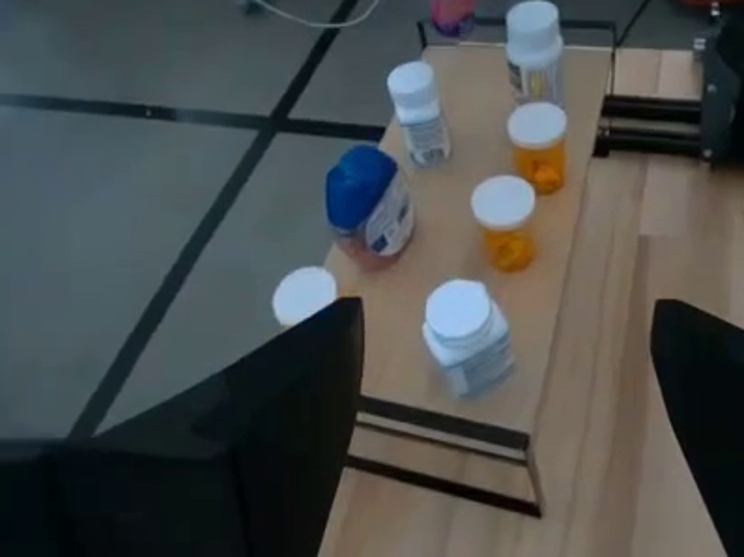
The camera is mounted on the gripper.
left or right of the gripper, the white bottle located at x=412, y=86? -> left
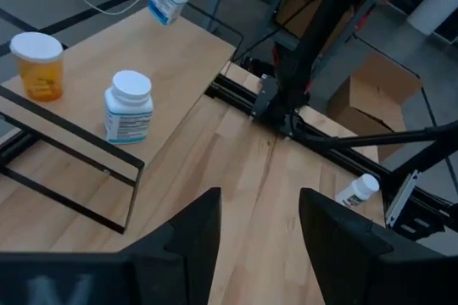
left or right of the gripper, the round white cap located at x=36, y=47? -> left
